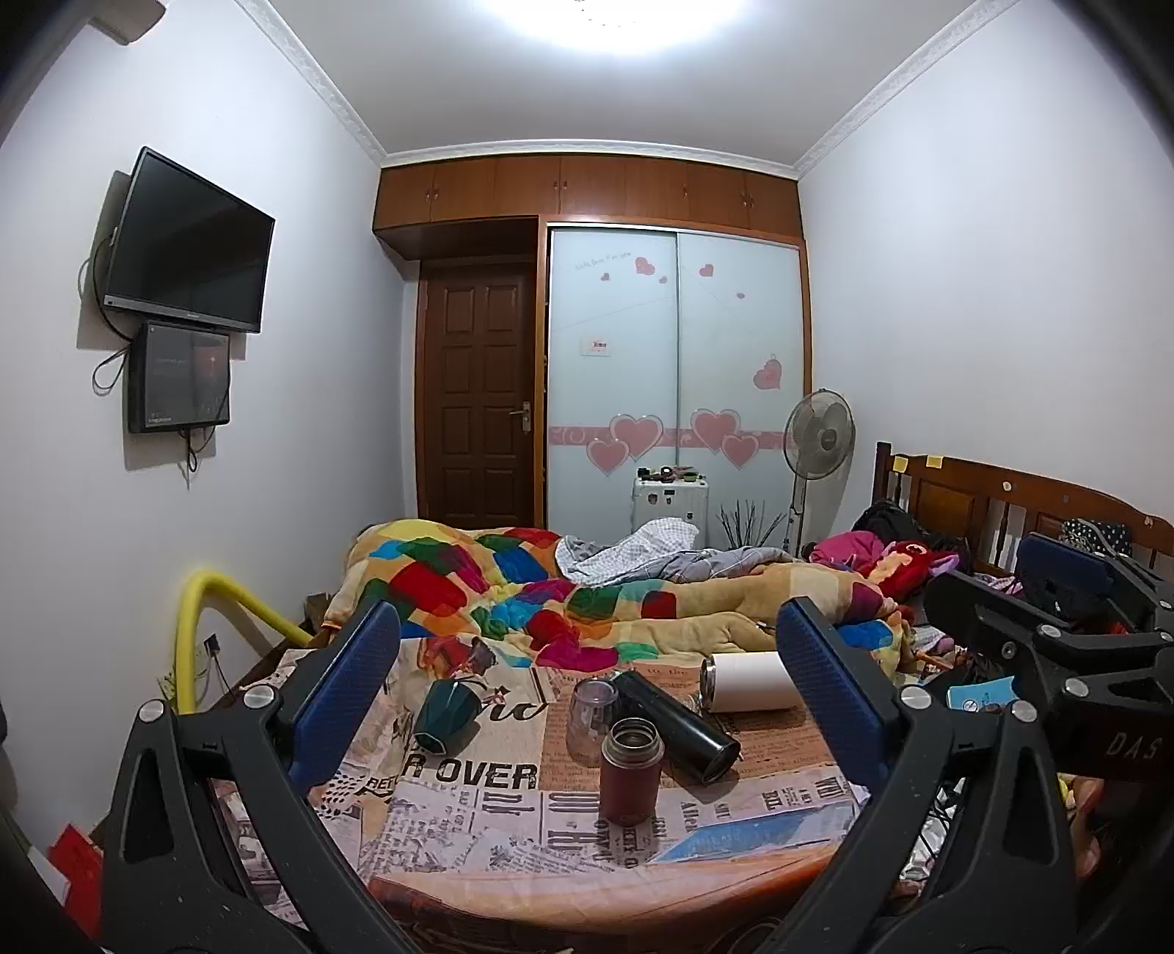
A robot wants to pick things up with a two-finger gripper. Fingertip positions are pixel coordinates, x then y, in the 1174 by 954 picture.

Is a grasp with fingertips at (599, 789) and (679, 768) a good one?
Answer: No

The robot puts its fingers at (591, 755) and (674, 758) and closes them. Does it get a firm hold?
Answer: Yes

